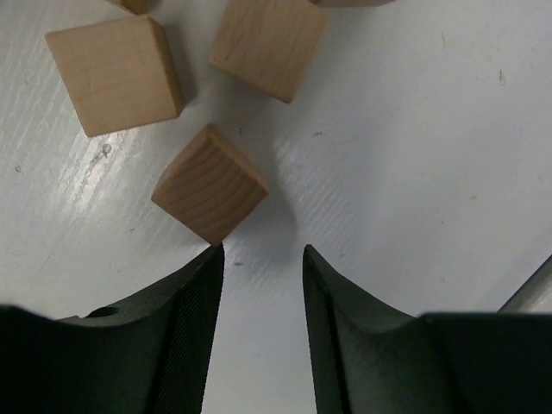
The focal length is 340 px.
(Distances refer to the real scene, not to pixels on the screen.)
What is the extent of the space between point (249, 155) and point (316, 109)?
0.111 ft

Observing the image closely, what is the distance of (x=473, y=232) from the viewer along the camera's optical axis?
0.597ft

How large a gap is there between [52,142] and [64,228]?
3.7 centimetres

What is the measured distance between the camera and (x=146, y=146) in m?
0.135

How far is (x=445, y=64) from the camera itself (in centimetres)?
14.3

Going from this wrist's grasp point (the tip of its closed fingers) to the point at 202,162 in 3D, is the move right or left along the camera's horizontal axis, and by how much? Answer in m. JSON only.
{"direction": "left", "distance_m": 0.018}

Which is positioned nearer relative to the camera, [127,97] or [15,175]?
[127,97]

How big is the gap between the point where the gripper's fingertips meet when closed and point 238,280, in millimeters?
29

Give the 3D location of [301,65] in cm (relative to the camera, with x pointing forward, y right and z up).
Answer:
(10.7, 0.8, 4.5)

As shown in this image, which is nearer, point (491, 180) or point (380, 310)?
point (380, 310)

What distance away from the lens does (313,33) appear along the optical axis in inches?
4.07

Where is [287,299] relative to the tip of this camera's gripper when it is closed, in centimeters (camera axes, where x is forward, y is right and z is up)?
(2.9, 1.3, -3.0)

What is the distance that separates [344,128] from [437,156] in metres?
0.050

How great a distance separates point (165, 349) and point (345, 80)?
119 mm

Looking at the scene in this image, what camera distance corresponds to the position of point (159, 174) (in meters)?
0.141

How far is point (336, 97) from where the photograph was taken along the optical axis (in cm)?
14.1

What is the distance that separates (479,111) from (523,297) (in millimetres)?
129

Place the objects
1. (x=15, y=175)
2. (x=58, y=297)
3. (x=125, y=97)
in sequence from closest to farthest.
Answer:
(x=125, y=97), (x=15, y=175), (x=58, y=297)

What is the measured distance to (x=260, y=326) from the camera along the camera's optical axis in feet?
0.598

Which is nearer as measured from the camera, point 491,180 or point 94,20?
point 94,20

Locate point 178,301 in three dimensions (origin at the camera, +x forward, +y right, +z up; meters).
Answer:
(0.085, -0.024, -0.023)

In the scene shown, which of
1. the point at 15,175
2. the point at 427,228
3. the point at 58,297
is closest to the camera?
the point at 15,175

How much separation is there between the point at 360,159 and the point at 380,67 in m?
0.039

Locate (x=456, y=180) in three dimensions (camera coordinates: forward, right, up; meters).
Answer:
(0.167, 0.091, 0.014)

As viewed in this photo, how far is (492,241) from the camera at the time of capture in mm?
187

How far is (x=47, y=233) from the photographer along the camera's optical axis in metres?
0.142

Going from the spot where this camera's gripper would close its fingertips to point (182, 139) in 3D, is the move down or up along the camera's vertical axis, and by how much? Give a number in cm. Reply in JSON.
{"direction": "up", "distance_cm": 4.6}
